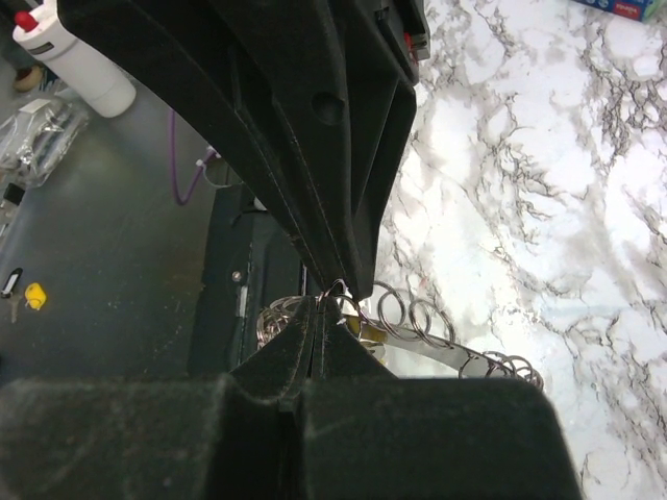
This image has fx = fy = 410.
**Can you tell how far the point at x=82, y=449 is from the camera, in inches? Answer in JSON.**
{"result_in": 1.2}

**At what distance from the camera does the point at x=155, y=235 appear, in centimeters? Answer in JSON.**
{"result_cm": 53.8}

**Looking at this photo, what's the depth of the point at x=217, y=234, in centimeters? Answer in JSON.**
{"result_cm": 50.5}

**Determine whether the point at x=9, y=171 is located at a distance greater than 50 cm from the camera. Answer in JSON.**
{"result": true}

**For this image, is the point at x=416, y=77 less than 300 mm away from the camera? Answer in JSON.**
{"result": true}

